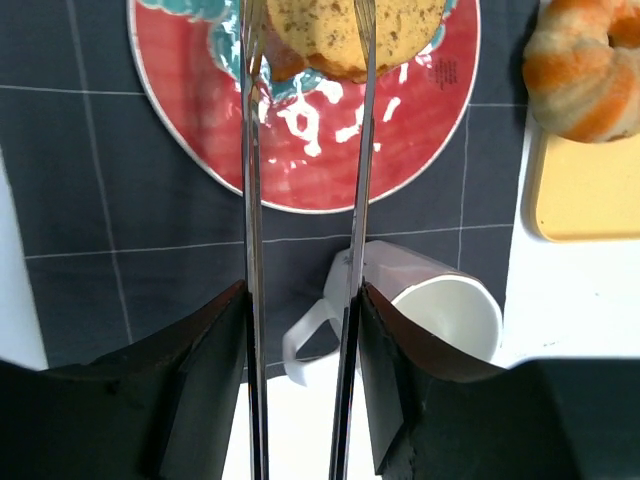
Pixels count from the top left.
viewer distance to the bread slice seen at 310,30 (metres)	0.223
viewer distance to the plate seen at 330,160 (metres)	0.265
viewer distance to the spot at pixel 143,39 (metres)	0.210
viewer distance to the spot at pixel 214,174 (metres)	0.238
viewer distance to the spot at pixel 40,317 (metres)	0.249
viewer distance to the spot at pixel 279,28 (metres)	0.218
